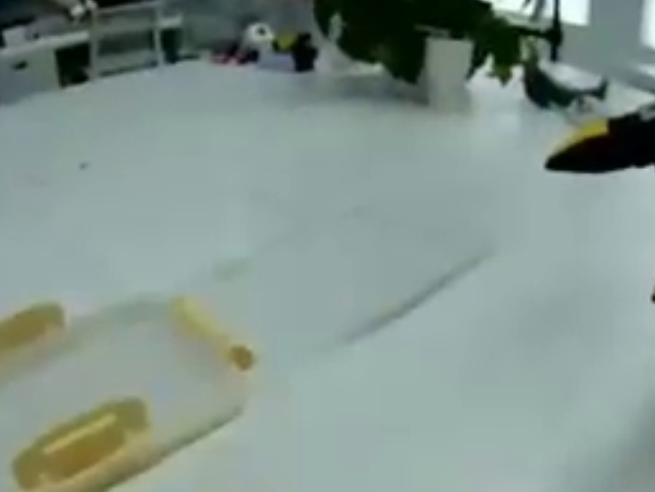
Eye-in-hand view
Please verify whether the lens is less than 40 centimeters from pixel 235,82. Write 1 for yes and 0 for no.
0
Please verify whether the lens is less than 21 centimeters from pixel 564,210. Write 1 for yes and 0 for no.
0
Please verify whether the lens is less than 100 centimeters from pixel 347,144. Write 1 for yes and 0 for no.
1
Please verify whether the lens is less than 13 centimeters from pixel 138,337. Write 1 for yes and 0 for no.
0
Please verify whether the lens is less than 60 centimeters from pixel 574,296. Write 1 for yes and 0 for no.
1
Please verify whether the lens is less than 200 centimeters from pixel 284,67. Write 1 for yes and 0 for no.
1
